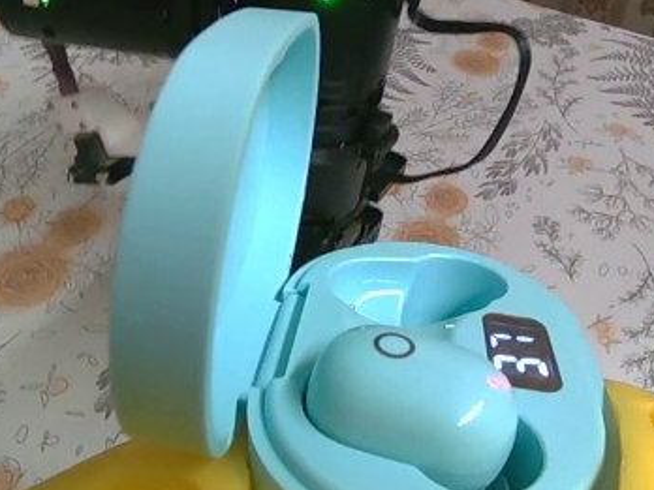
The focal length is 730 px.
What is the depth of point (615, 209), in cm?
47.4
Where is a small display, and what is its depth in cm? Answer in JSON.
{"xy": [519, 352], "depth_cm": 8.7}
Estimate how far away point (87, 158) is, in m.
0.299
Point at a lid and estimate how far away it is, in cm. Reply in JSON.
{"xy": [215, 199], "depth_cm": 5.3}
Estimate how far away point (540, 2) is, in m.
0.769
